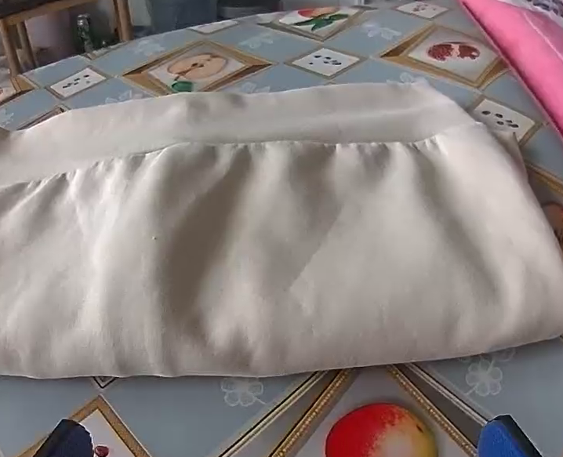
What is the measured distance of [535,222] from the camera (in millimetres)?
263

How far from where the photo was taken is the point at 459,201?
0.980ft

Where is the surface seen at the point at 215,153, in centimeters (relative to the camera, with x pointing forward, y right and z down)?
(31.2, -4.3, -5.0)

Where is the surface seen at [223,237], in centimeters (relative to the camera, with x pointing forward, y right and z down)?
(27.0, -3.3, 0.5)

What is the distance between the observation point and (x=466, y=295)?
0.233m

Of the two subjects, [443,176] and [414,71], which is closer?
[443,176]

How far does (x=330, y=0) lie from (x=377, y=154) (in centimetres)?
181.5

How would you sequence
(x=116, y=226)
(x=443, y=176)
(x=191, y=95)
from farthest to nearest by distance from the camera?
(x=191, y=95) > (x=443, y=176) > (x=116, y=226)

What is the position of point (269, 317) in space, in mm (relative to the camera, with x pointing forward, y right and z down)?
(232, -6, 43)

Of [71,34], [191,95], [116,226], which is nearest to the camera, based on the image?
[116,226]

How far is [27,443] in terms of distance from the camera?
0.704 feet

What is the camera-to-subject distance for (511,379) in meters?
0.235

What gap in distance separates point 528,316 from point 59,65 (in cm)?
61.2

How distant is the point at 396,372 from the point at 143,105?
28.1 centimetres

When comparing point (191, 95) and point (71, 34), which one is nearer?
point (191, 95)

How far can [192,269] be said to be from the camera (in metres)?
0.251

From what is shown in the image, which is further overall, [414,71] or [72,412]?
[414,71]

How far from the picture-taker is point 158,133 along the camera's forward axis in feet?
1.145

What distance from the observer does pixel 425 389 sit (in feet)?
0.778

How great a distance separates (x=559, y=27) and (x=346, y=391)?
623 mm

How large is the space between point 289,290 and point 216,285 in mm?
38

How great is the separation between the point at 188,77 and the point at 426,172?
304 mm

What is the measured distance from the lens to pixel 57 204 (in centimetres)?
30.5
